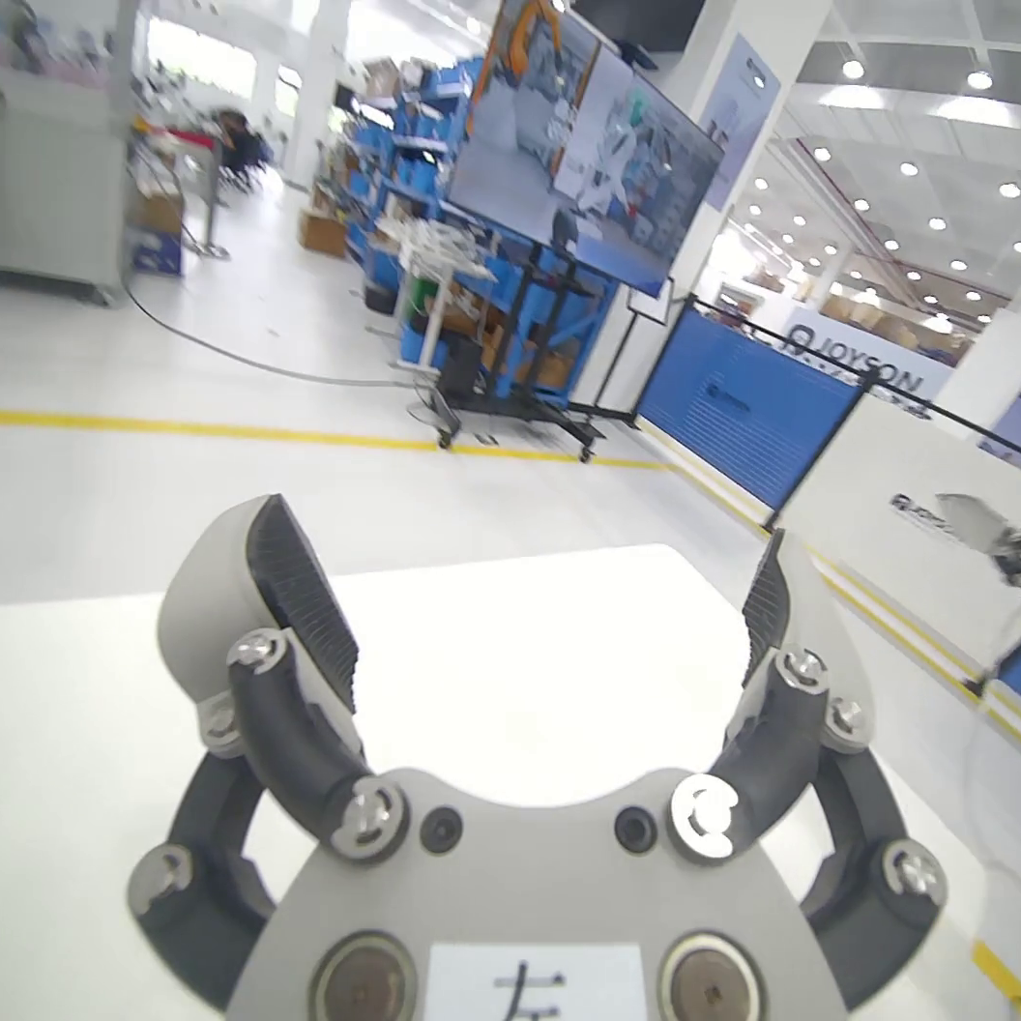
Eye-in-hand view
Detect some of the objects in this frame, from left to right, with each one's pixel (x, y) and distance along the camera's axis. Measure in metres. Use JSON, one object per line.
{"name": "cardboard box", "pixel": [158, 212], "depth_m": 2.771}
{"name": "cardboard box", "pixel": [325, 234], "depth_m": 5.657}
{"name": "blue storage bin", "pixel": [383, 269], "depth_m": 4.504}
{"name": "blue storage bin", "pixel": [411, 341], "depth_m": 3.277}
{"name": "blue storage bin", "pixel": [423, 175], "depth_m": 4.334}
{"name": "black wheeled tv stand", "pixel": [448, 398], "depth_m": 2.555}
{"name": "large display screen", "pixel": [565, 148], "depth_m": 1.970}
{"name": "blue wall poster", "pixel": [743, 95], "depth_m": 2.681}
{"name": "blue barrier panel", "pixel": [759, 416], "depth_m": 3.173}

